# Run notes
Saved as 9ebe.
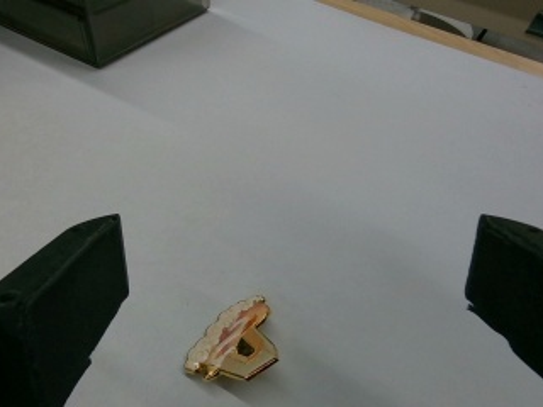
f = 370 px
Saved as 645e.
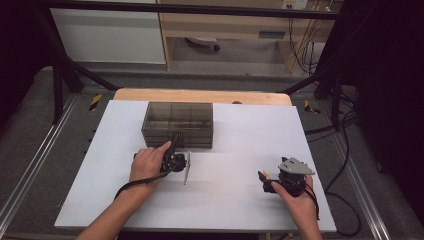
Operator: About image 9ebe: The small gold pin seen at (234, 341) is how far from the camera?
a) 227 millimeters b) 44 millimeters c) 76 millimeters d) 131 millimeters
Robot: d
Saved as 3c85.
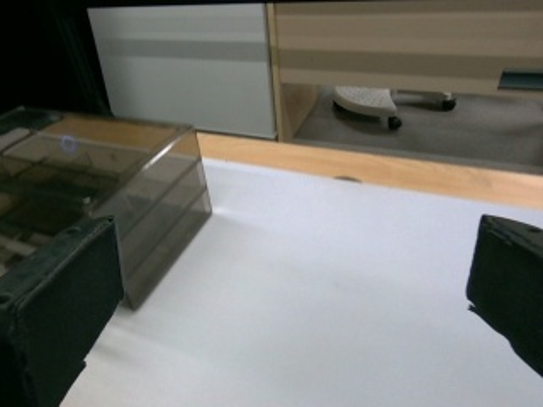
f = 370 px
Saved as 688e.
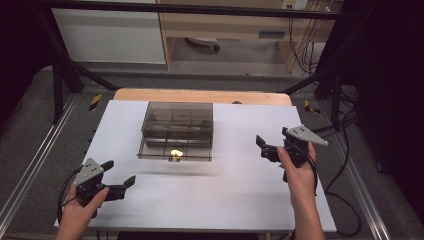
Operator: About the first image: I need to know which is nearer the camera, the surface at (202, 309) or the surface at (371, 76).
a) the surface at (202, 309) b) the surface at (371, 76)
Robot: a
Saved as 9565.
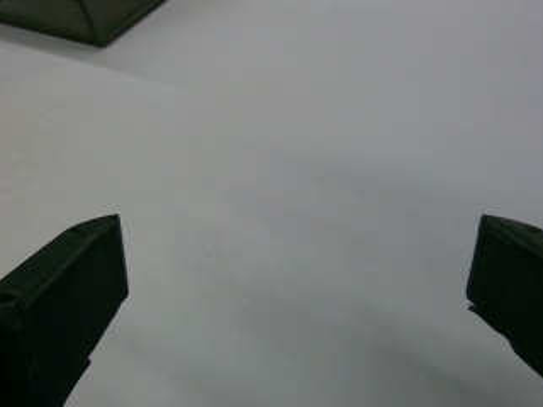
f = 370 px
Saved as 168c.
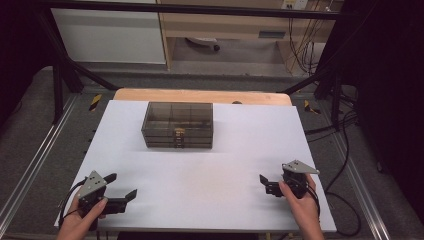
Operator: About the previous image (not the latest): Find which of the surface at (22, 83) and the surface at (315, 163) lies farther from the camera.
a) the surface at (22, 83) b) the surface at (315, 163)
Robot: a
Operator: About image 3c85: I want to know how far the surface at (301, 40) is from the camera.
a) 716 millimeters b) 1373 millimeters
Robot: b
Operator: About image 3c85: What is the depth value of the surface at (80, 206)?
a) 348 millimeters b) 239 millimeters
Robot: b
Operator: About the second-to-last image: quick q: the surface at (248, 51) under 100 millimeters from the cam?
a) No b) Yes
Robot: a
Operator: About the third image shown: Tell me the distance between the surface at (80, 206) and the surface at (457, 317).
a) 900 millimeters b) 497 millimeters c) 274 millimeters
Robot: c
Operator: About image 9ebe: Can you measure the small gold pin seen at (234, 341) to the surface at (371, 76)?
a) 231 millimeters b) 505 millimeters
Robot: a
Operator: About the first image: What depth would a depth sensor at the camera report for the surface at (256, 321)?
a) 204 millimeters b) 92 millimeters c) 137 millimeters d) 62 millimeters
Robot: c
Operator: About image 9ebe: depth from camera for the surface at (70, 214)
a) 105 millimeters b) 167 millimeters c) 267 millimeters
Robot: b
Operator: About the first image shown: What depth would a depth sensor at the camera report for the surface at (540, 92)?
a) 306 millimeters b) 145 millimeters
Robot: a
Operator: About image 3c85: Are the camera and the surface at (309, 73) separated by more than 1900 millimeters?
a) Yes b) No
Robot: b
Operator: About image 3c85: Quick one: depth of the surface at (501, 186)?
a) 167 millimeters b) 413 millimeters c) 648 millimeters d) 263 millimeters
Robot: b
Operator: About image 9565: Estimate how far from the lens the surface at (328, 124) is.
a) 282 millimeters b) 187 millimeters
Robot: b
